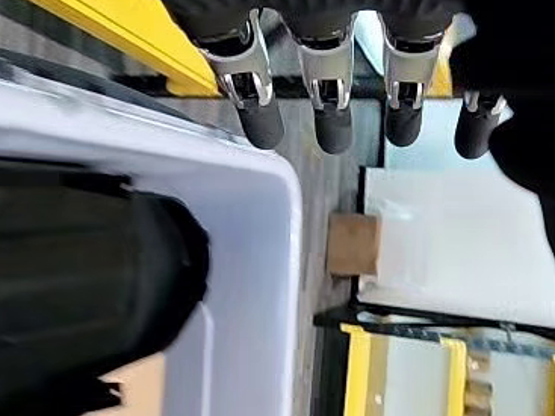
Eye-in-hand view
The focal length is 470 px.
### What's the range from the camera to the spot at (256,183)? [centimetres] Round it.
That's 36 cm.

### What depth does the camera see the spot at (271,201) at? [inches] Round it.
Around 14 in.

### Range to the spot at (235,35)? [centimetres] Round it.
12 cm, roughly.

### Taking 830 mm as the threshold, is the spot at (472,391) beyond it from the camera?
yes

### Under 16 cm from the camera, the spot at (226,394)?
no

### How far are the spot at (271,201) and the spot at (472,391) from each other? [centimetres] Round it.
About 107 cm apart.

